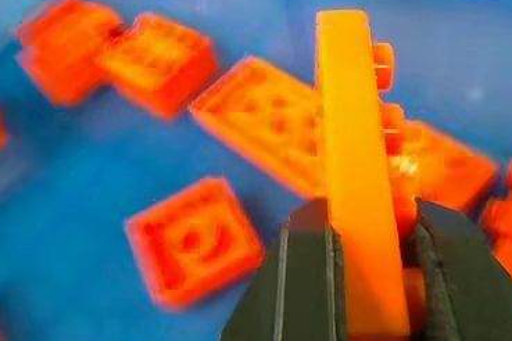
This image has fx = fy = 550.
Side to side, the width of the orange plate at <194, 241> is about 3 cm.
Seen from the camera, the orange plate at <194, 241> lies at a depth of 17 cm.
